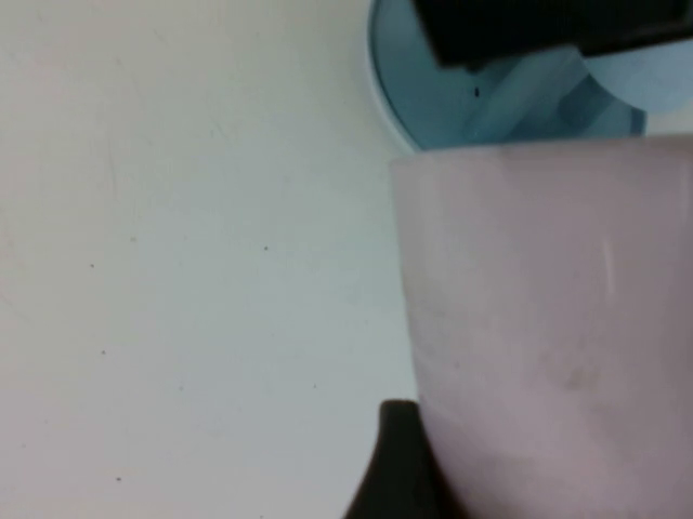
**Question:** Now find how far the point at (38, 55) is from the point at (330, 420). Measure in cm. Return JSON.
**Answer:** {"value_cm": 22.7}

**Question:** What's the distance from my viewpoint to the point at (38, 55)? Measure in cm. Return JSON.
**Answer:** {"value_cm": 32.2}

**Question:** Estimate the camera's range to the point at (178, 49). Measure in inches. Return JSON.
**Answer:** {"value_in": 13.6}

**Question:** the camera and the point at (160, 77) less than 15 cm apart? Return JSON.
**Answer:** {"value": false}

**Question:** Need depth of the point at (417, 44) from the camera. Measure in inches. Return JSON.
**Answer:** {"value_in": 15.0}

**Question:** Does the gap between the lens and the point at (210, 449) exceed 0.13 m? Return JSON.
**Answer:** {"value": true}

